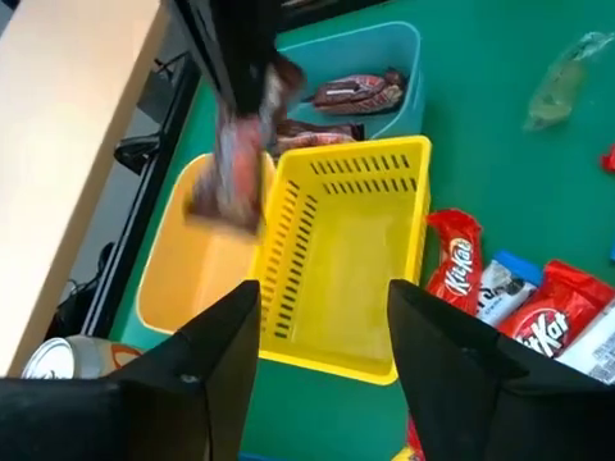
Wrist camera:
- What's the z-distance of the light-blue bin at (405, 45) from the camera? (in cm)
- The light-blue bin at (405, 45) sits about 32 centimetres away.
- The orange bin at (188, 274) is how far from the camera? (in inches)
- Roughly 14 inches.
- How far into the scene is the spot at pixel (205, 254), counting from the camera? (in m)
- 0.38 metres or so.
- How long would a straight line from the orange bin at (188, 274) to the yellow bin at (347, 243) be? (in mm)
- Just about 147 millimetres.
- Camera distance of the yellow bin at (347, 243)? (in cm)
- Looks like 32 centimetres.
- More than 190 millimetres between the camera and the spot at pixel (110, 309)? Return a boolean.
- true
